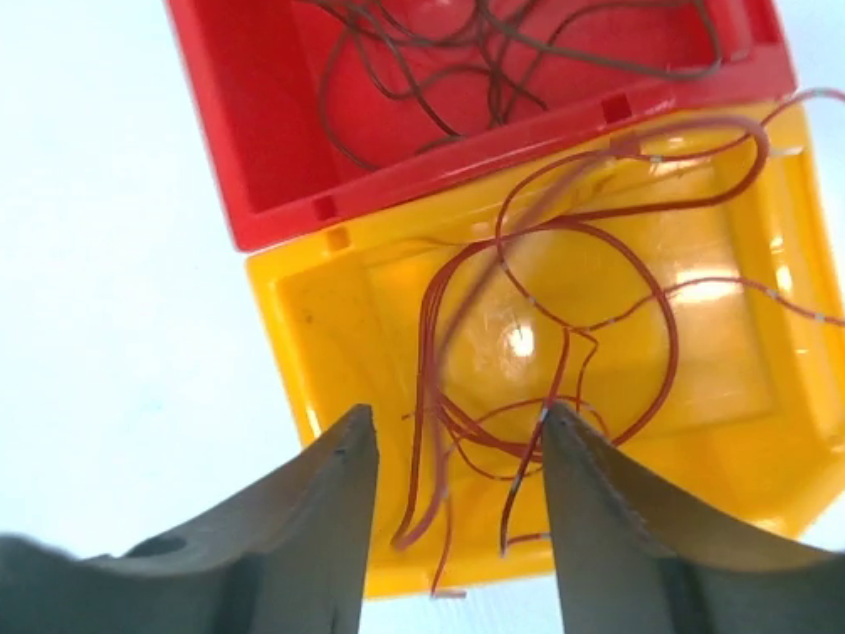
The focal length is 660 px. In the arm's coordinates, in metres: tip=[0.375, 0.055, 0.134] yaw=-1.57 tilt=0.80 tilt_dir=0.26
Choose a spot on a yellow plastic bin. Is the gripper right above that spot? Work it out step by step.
Yellow plastic bin: pixel (761, 429)
Spot straight below the gripper: (538, 347)
Gap right in the image ≈ 0.084 m
Gap up in the image ≈ -0.027 m
Image right, in the arm's axes = (cos(yaw), sin(yaw)) = (cos(-1.57), sin(-1.57)) = (0.001, -1.000)
Image up, in the arm's axes = (-sin(yaw), cos(yaw)) = (1.000, 0.001)
Move = gap right * image right + gap up * image up = 0.084 * (0.001, -1.000) + (-0.027) * (1.000, 0.001) = (-0.027, -0.084) m
Goal = tip + move = (0.375, 0.055) + (-0.027, -0.084) = (0.348, -0.029) m
Distance to move = sqrt((-0.027)^2 + (-0.084)^2) = 0.088 m
Lined up (within 0.02 m)? 0.088 >= 0.02, so no
